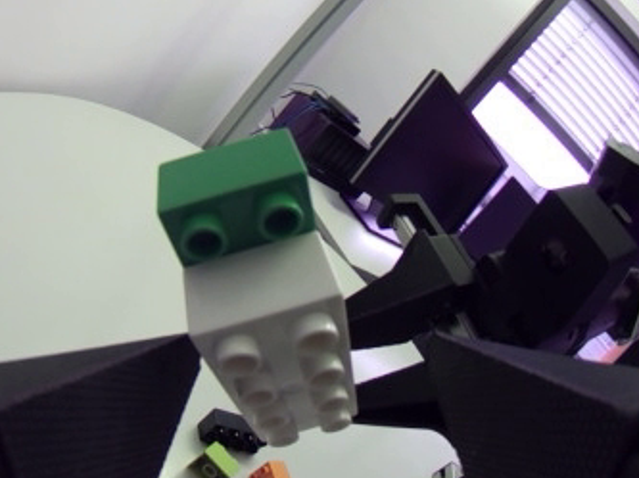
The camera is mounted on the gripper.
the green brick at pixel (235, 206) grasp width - 30 mm
